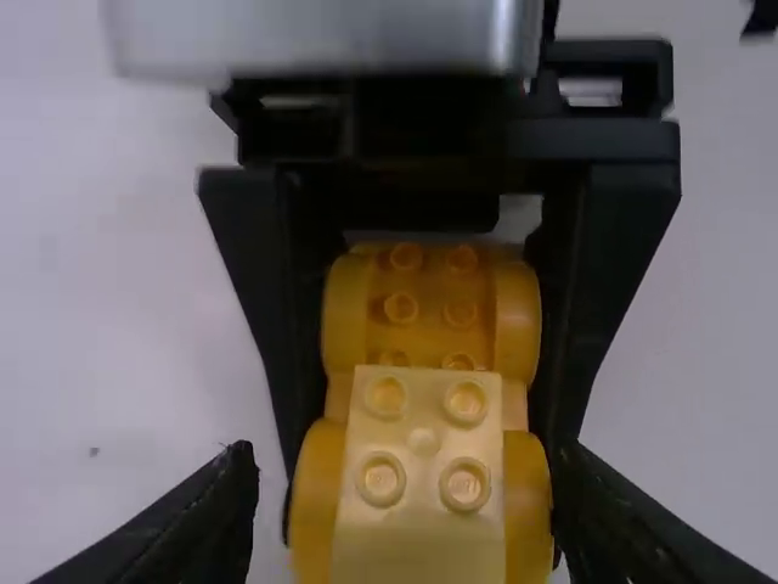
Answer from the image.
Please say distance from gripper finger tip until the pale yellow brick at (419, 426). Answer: 0.4 inches
